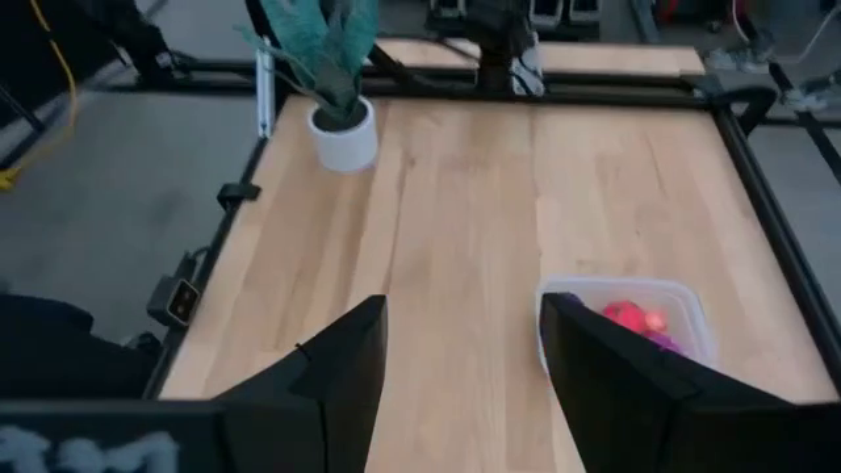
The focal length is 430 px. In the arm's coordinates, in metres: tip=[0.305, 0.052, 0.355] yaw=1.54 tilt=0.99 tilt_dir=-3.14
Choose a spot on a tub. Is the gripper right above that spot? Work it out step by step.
Tub: pixel (644, 313)
Where the gripper would land: below the picture
Offset right in the picture ≈ 0.218 m
Offset up in the picture ≈ 0.162 m
Picture right, in the arm's axes = (cos(yaw), sin(yaw)) = (cos(1.54), sin(1.54)) = (0.031, 1.000)
Picture up, in the arm's axes = (-sin(yaw), cos(yaw)) = (-1.000, 0.031)
Move = offset right × picture right + offset up × picture up = 0.218 × (0.031, 1.000) + 0.162 × (-1.000, 0.031) = (-0.155, 0.223) m
Goal = tip + move = (0.305, 0.052) + (-0.155, 0.223) = (0.150, 0.275) m
Distance to move = √((-0.155)² + 0.223²) = 0.272 m
Lined up (within 0.02 m)? 0.272 ≥ 0.02, so no
